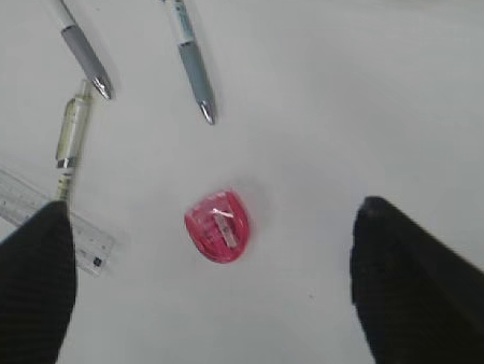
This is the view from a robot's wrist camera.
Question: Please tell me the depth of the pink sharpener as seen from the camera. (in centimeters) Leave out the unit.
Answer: 33.9

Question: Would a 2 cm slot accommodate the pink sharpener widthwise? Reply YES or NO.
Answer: NO

